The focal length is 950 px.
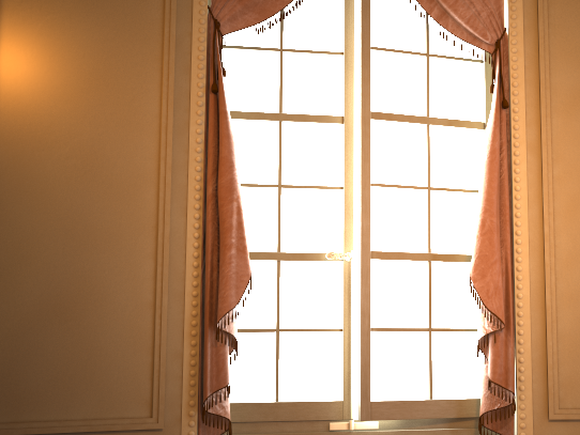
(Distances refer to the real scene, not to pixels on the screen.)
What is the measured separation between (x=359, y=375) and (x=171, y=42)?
5.17ft

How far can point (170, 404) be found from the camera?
377cm

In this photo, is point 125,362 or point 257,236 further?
point 257,236

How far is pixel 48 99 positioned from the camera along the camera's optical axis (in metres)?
3.77

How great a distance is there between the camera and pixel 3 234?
363 cm

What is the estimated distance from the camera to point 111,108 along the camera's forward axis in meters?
3.86

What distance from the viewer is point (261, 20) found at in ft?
13.5

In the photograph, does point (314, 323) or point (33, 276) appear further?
point (314, 323)

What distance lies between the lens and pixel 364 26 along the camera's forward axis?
13.9ft

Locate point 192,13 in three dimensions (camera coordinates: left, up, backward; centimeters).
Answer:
(40, 84, -402)

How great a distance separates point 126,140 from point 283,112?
750 millimetres

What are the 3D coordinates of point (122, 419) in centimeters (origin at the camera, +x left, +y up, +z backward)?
(62, -76, -369)

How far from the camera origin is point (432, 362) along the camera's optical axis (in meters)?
4.10

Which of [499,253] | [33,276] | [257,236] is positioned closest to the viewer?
[33,276]

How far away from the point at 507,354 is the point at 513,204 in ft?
2.12

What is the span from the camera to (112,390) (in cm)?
371

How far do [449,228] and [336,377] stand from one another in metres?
0.83

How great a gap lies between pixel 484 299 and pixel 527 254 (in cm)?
29

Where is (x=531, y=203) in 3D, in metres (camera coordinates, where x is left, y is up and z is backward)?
(-1.04, 0.06, -4.00)

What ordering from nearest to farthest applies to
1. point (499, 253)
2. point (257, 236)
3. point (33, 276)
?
1. point (33, 276)
2. point (499, 253)
3. point (257, 236)

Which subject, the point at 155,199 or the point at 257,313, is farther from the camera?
the point at 257,313

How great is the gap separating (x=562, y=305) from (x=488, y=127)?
0.83m

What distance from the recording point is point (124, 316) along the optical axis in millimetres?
3762
